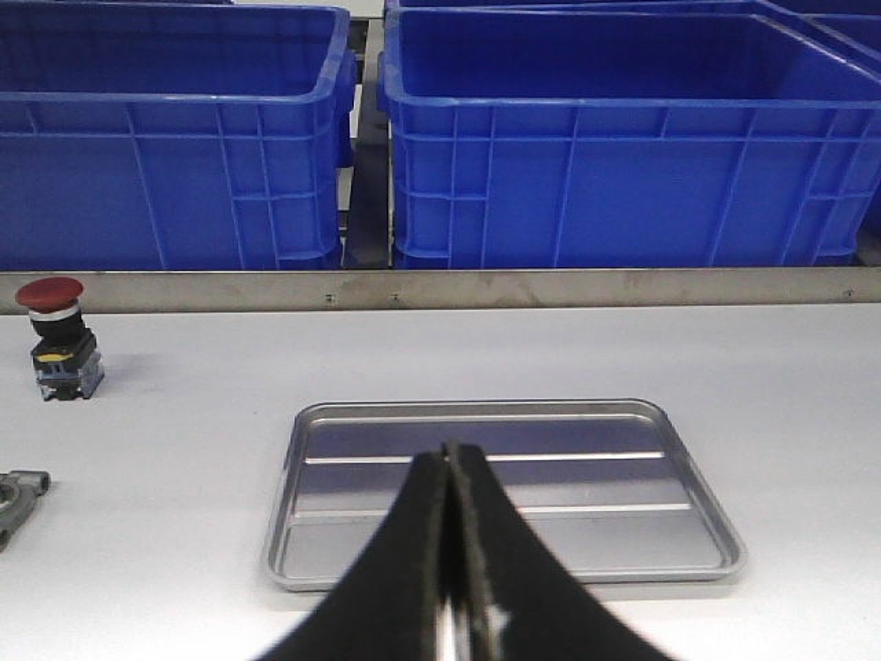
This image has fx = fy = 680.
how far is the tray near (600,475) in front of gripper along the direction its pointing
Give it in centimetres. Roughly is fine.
24
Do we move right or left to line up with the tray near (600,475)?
right
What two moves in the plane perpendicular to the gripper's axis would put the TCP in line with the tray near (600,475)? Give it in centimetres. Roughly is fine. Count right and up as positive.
(9, -16)
